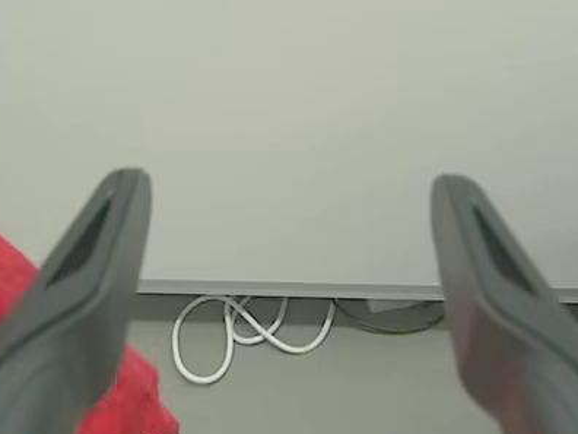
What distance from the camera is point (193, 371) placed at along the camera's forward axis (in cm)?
85.5

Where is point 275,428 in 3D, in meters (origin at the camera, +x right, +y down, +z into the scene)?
(-0.015, 0.221, 0.771)

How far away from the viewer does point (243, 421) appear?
78.2cm

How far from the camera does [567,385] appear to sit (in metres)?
0.071

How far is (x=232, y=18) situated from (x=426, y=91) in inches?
8.14

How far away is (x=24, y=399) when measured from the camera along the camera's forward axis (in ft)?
0.235

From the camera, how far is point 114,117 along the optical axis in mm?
774

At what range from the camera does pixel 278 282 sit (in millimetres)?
858

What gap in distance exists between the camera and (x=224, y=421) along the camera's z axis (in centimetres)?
78.4

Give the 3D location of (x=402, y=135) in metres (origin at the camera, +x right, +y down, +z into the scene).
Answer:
(0.116, -0.086, 0.733)

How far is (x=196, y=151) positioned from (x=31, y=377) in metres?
0.716

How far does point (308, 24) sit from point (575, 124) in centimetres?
28.4

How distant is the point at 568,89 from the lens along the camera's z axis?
26.82 inches

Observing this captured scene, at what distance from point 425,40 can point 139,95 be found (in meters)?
0.305

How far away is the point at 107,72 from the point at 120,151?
9.2 cm

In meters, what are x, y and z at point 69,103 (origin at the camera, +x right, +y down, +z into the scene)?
(-0.240, -0.125, 0.772)

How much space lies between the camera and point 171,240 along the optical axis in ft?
2.787

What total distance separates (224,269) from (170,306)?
0.477 feet
